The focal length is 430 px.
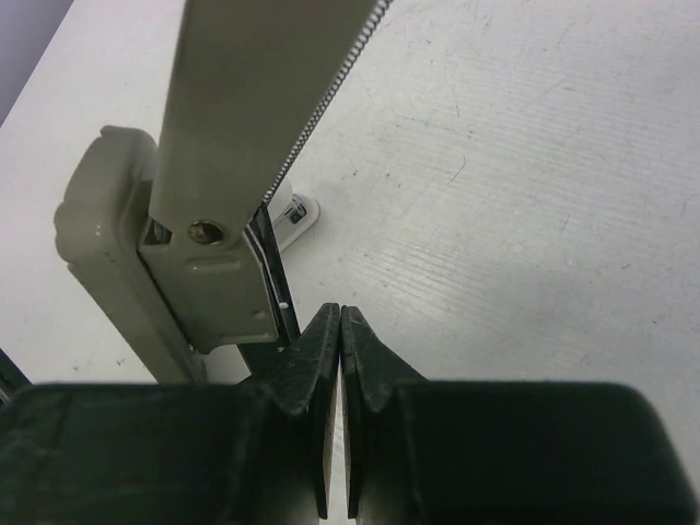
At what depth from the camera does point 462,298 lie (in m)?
0.24

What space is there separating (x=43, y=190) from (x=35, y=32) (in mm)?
254

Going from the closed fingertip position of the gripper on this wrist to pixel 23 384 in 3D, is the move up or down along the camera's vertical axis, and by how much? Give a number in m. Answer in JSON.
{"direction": "down", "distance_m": 0.089}

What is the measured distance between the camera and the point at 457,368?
231 mm

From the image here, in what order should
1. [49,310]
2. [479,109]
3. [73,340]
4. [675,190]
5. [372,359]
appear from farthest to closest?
[49,310]
[73,340]
[479,109]
[675,190]
[372,359]

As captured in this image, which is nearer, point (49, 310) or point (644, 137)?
point (644, 137)

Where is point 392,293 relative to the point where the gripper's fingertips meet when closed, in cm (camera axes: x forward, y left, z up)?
(10.8, -2.9, -0.1)

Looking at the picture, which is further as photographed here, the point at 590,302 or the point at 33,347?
the point at 33,347

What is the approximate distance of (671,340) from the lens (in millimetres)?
197

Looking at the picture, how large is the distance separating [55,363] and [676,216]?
1.475ft

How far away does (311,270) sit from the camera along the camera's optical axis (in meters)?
0.28

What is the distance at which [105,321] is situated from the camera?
35.0 centimetres

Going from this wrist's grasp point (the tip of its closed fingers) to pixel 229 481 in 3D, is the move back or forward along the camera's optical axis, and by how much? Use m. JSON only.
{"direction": "back", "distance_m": 0.117}

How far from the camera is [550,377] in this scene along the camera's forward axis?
0.21 meters

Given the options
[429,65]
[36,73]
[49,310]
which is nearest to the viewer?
[429,65]

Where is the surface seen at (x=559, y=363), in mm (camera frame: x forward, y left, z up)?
(212, -105, -51)

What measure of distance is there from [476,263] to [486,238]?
0.049ft

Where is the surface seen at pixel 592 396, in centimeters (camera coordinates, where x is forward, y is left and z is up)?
(3.3, -1.9, -1.1)

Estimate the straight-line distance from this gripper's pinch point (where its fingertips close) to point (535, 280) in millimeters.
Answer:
129

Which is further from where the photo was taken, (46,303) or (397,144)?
(46,303)

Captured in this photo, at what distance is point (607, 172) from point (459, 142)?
8.3 centimetres

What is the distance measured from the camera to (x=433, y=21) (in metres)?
0.30

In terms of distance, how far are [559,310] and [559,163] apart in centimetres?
8.3

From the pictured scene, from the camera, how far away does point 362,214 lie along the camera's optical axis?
0.28 meters

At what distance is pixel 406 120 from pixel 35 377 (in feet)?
1.22

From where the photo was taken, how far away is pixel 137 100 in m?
0.41

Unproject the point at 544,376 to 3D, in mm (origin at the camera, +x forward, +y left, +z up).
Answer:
(213, -98, -58)
